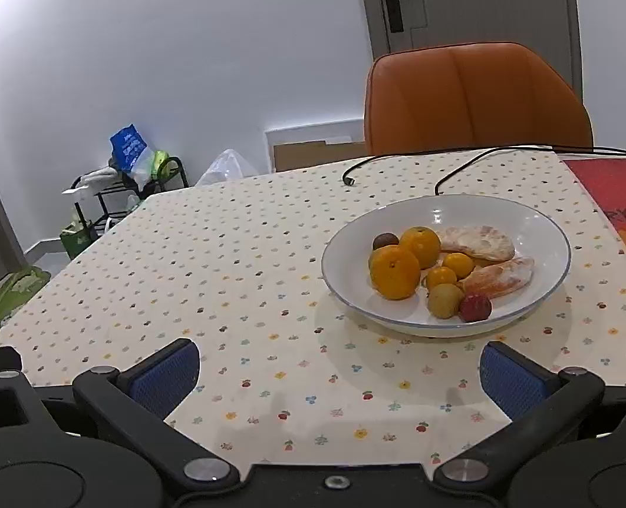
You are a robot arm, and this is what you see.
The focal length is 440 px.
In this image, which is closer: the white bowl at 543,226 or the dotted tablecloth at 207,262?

The white bowl.

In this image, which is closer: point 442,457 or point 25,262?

Point 442,457.

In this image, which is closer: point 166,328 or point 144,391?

Point 144,391.

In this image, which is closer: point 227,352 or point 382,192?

Point 227,352.

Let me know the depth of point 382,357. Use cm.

31.7 cm.

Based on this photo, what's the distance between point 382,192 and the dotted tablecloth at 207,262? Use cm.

24.7 cm.

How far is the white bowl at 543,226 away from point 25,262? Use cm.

308.0 cm.

